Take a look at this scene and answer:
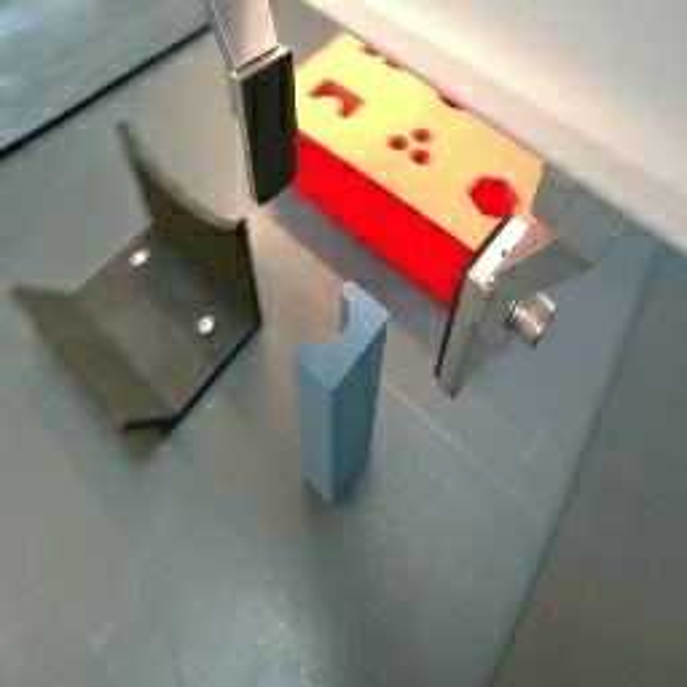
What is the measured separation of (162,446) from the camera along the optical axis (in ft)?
0.856

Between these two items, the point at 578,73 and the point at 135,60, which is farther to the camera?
the point at 135,60

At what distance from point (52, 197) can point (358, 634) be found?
1.192 ft

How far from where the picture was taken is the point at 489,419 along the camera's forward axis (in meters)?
0.270

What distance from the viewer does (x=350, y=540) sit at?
237 mm

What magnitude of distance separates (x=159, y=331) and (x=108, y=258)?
8.2cm

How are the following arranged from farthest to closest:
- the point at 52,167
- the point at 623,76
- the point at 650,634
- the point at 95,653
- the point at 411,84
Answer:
the point at 52,167
the point at 411,84
the point at 95,653
the point at 650,634
the point at 623,76

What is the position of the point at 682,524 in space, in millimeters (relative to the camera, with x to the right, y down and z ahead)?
(161, 63, 192)

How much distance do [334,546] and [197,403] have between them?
11.3cm

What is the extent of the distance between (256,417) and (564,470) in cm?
19.4

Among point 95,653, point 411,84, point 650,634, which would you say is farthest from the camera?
point 411,84

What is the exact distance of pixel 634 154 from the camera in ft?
0.197

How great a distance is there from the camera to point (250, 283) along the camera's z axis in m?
0.272

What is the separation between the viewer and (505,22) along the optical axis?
6.6 cm

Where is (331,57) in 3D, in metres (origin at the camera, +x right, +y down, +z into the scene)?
(-0.004, -0.190, 0.369)

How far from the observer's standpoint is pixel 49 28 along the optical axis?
1.320 feet

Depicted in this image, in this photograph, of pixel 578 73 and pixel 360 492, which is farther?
pixel 360 492

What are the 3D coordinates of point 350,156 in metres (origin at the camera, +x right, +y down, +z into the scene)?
(0.011, -0.103, 0.306)

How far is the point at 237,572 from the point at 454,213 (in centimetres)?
21.5

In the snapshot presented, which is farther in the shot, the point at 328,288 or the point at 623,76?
the point at 328,288

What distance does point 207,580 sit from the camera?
0.227m

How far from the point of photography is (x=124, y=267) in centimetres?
31.6

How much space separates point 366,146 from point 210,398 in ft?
0.581
